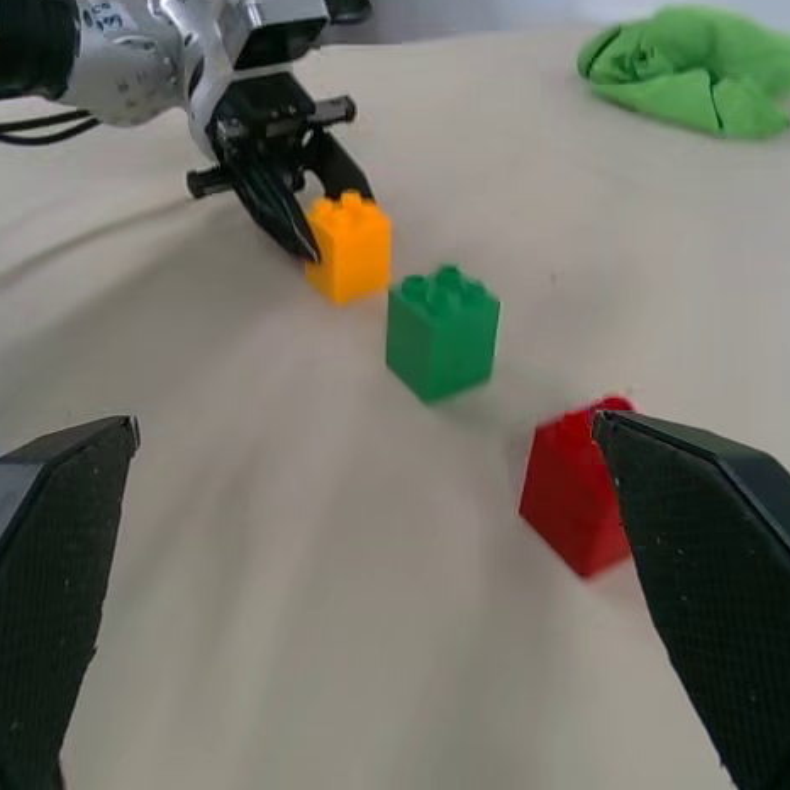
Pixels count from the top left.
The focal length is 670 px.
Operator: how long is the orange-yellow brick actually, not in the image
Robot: ~2.0 inches
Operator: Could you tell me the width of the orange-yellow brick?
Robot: ~1.3 inches
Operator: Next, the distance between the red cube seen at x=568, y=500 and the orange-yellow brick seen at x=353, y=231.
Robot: ~6.3 inches
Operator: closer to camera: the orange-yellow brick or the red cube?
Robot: the red cube
